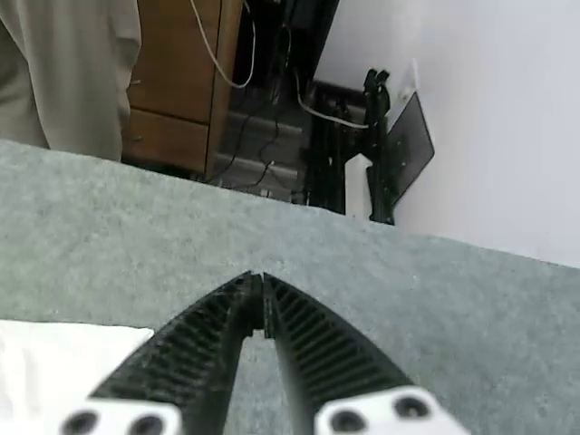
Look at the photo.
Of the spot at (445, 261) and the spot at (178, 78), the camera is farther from the spot at (178, 78).
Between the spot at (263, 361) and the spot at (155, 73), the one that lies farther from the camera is the spot at (155, 73).
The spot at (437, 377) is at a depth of 33.3 centimeters.
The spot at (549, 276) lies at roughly 39.9 centimeters from the camera.
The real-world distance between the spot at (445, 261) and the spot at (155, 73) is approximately 82.4 centimeters.
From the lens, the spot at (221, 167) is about 127.2 centimeters away.
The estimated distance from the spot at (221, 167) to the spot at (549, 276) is 100.3 centimeters.
